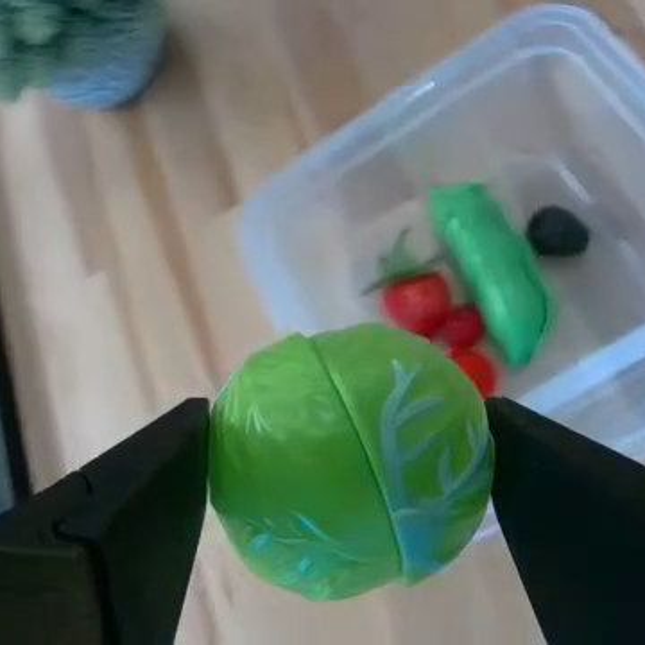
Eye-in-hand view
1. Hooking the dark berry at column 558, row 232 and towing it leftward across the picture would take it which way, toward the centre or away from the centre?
toward the centre
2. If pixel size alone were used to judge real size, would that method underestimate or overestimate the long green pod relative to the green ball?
underestimate
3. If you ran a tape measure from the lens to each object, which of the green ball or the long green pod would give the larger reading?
the long green pod
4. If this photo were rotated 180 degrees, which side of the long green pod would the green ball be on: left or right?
right
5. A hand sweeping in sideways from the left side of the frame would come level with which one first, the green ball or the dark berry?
the green ball
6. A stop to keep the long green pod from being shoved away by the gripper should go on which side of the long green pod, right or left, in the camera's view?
right
